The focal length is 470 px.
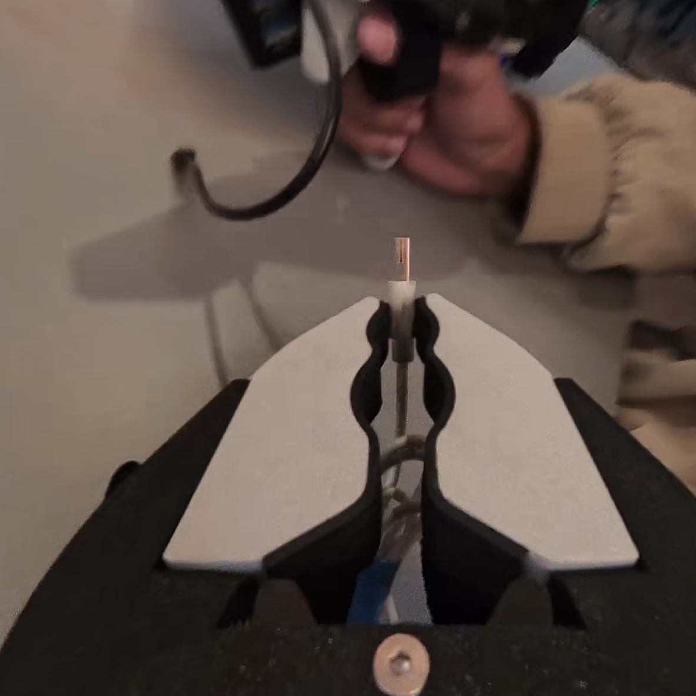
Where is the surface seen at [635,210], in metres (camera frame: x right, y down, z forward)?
(0.176, -0.083, 0.264)

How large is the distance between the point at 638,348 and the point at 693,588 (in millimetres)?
328

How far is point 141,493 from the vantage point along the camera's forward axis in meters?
0.08

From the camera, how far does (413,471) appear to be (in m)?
0.21

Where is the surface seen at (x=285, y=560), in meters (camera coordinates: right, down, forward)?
(-0.008, 0.029, 0.066)

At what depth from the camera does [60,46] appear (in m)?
0.27

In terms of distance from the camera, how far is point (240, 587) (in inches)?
2.51

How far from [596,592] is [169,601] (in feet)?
0.17

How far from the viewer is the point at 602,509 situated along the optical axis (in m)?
0.07

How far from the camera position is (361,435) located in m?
0.08

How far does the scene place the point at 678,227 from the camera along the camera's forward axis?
277 millimetres

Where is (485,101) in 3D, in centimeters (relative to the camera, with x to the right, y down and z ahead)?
(7.3, -12.9, 23.6)

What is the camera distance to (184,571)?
6.6 centimetres

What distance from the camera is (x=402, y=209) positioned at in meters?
0.29
